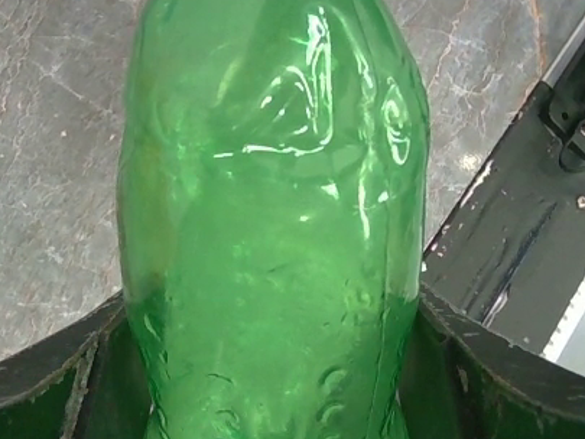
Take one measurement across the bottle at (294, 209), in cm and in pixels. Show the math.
Physical size ~ 5.4 cm
Edges: (119, 209), (423, 209)
Apparent size = 423 - 119 = 304 px
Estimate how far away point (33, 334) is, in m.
0.302
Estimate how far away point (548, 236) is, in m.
0.406
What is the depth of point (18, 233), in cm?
30.4
